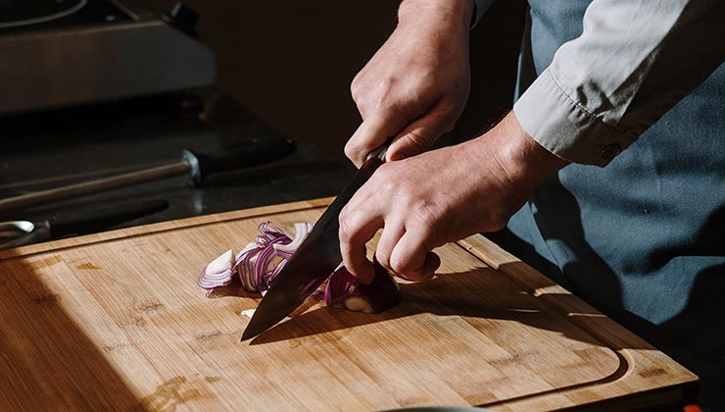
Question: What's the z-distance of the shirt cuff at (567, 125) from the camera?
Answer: ~105.0 cm

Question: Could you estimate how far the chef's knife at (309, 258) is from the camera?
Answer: ~113.9 cm

